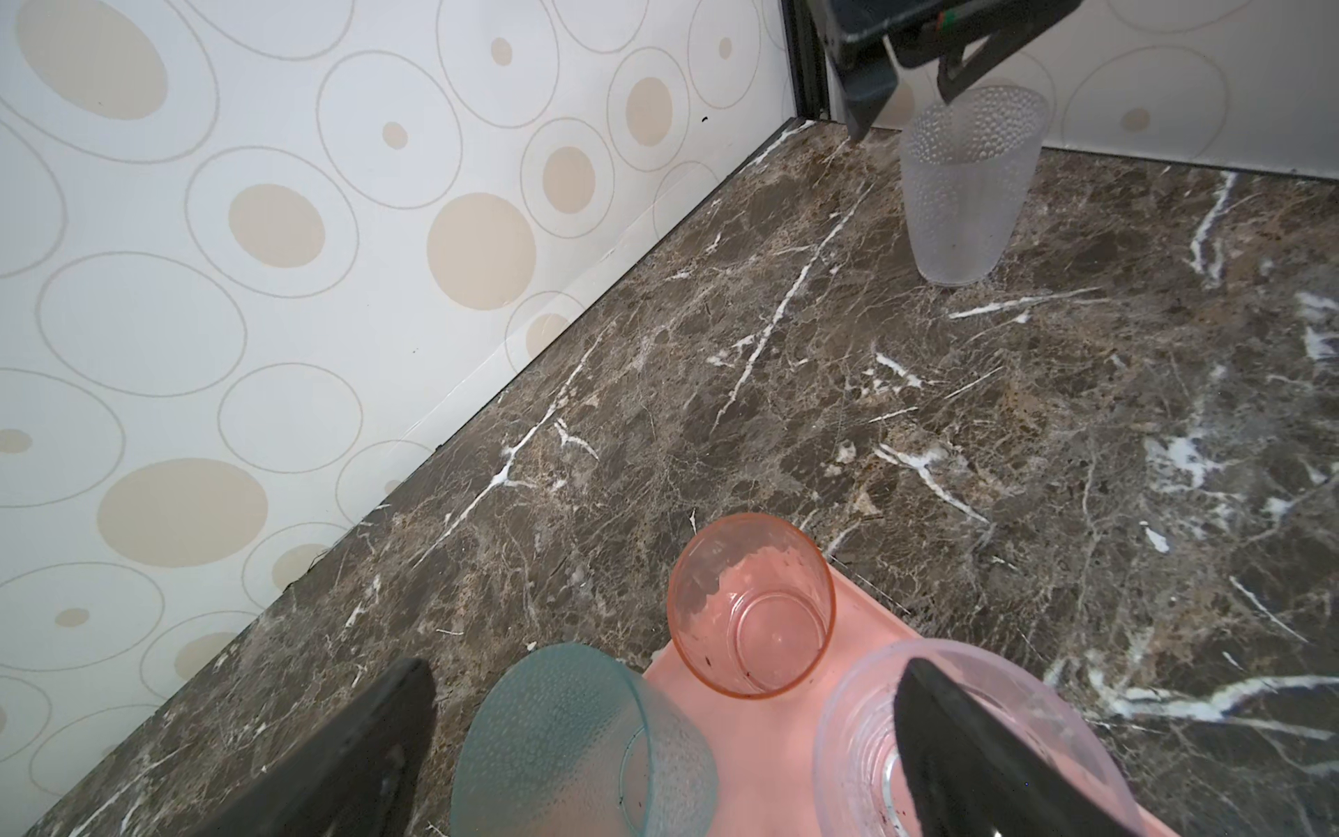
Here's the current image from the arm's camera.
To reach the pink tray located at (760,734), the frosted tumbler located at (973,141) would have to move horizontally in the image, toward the left.
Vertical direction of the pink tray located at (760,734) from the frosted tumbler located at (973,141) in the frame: down
